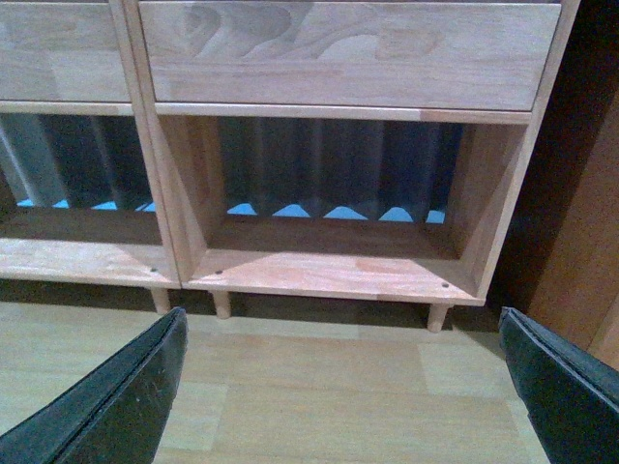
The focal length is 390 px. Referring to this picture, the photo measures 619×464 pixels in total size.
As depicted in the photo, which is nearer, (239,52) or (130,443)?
(130,443)

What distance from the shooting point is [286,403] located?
26.27 inches

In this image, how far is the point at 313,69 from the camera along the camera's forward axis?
1.700 ft

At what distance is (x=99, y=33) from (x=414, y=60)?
1.390ft

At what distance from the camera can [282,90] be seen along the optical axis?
53.5cm

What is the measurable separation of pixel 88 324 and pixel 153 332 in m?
0.826

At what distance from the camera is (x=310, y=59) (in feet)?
1.680

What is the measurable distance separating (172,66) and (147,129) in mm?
103

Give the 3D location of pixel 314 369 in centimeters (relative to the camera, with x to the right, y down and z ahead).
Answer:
(1.0, 25.3, 73.0)

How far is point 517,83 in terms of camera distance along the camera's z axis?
51.0cm

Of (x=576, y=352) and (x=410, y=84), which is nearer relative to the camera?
(x=576, y=352)

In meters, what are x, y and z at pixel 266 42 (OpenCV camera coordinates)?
(-0.057, -0.257, 0.505)

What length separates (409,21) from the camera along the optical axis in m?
0.483

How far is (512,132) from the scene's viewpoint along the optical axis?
1.915ft

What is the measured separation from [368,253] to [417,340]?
0.686 feet

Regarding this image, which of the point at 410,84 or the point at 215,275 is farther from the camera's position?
the point at 215,275

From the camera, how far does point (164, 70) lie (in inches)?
21.44

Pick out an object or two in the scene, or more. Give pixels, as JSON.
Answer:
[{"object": "darker cabinet", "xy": [593, 262]}]
